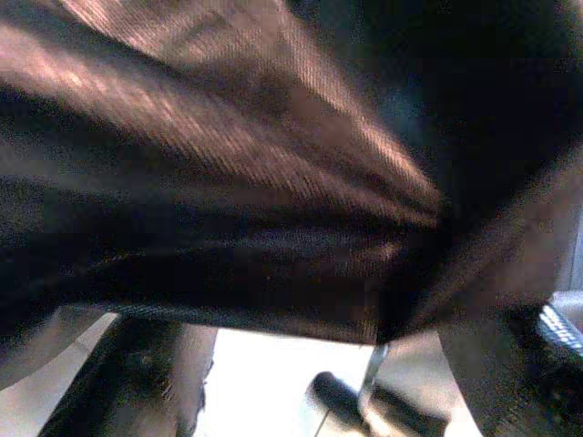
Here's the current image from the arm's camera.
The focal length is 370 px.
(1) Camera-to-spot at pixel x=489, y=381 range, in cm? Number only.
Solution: 7.0
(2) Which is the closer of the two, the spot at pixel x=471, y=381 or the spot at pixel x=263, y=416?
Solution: spot at pixel x=471, y=381
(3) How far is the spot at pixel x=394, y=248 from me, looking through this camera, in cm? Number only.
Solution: 6.6
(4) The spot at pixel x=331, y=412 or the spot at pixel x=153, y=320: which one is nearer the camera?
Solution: spot at pixel x=153, y=320
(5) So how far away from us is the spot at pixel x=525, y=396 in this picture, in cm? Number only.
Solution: 6.1
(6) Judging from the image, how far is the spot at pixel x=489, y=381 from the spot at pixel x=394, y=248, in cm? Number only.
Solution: 3.2
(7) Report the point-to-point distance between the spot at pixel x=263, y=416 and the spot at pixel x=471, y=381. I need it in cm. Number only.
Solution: 61.4
